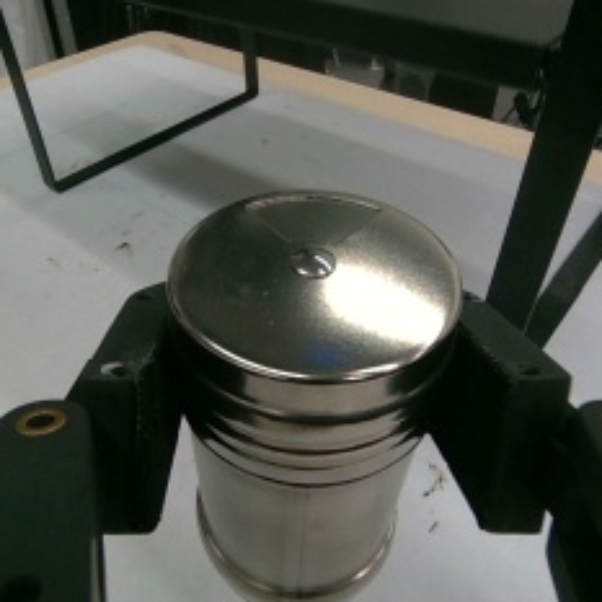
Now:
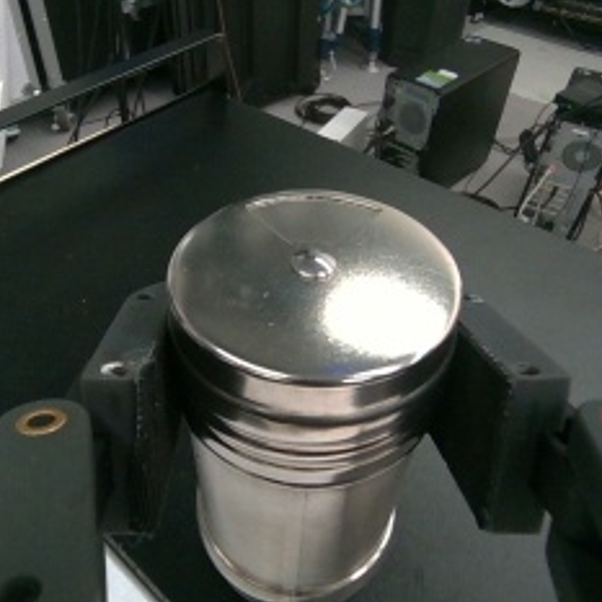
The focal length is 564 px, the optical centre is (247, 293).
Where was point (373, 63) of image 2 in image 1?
[374, 62]
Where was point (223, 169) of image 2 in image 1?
out of view
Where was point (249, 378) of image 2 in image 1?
moved
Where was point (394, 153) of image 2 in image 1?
hidden
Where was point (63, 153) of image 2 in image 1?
out of view
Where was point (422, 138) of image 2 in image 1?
hidden
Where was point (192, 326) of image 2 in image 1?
on the gripper
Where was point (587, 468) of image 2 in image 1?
on the gripper
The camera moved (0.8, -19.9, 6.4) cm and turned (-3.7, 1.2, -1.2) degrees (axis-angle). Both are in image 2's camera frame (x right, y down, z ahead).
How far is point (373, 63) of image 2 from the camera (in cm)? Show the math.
Same point in image 1: (374, 62)
Lens distortion: small
Corrected for the turn = (374, 62) rotated by (3.7, -1.2, 1.2) degrees = (370, 22)
Parallax in y = 22 - 63 = -41 px
Pixels from centre = 22 - 293 = -271 px
Depth = (focal length × move down - pixels from centre × move ahead) / parallax = (564 × (-19.9) - (-271) × 6.4) / (-41) = (-11223.6 - (-1734.4)) / (-41) = -9489.2 / (-41) = 231.4 cm
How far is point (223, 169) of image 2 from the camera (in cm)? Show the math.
Same point in image 1: out of view, so can't triangulate
Estimated depth ≈ 26.8 cm
